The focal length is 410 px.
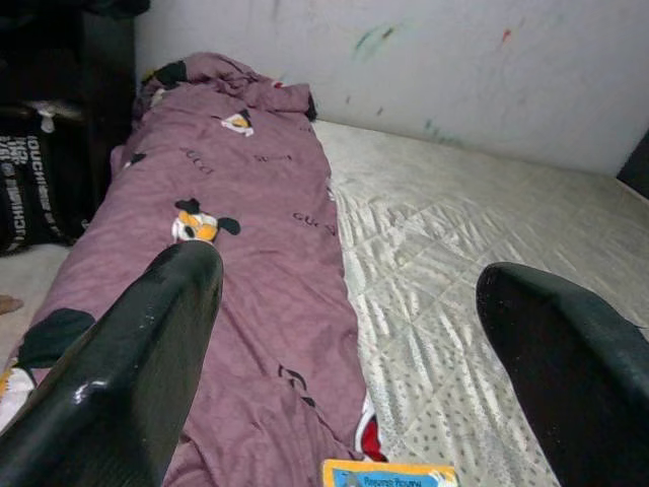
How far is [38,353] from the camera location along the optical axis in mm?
448

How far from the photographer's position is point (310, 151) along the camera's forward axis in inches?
40.77

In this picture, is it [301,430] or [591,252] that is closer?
[301,430]

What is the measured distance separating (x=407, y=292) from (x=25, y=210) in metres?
0.951

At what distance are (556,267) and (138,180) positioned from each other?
895 mm

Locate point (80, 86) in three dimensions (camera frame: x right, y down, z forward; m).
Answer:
(-0.553, -0.346, 0.916)

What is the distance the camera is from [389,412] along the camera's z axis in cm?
50.9

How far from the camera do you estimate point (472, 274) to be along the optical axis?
2.649ft

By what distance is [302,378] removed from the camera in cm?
49.0

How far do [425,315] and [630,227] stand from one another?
0.953 m

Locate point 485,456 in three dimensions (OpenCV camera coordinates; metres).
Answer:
(0.189, 0.257, 0.490)

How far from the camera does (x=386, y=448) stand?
18.37 inches

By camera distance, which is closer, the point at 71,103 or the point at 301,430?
the point at 301,430

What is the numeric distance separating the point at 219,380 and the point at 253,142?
687 mm

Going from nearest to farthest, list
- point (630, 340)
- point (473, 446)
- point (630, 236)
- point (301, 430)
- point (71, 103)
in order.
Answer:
point (630, 340)
point (301, 430)
point (473, 446)
point (71, 103)
point (630, 236)

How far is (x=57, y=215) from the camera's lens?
106.4cm

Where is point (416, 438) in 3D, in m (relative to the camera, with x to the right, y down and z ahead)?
(0.105, 0.235, 0.487)

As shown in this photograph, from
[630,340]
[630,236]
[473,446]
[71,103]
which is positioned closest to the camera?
[630,340]

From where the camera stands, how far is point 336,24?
48.26 inches

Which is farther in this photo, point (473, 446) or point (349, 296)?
point (349, 296)

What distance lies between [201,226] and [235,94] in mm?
624

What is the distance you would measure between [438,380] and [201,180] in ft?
1.873

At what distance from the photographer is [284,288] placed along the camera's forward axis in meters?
0.608
